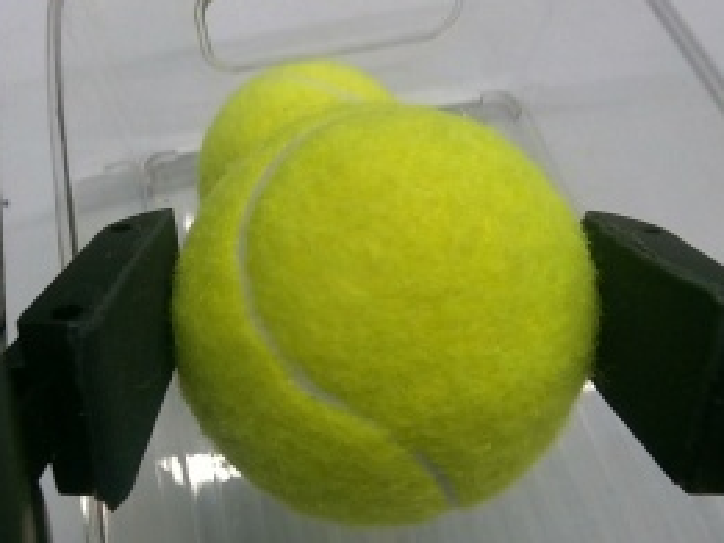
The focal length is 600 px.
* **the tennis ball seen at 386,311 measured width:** 6.8 cm.
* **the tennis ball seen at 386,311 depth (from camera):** 8.4 cm.
